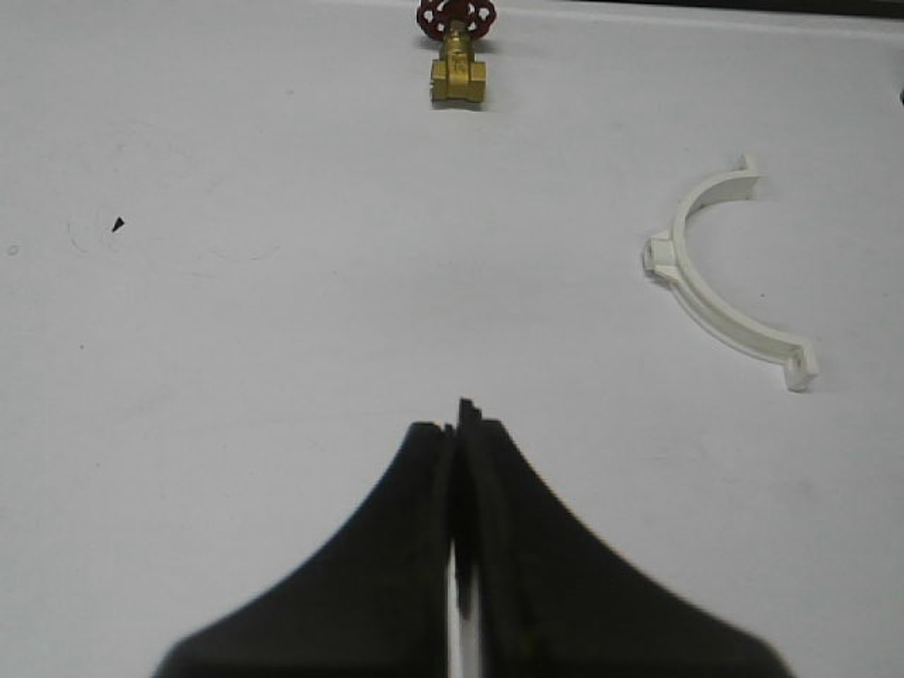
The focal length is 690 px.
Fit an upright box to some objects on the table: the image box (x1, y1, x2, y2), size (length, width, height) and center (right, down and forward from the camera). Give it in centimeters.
1. white curved plastic part: [643, 155, 818, 391]; [14.2, 7.5, 1.7]; [14.4, -3.9, 38.4] cm

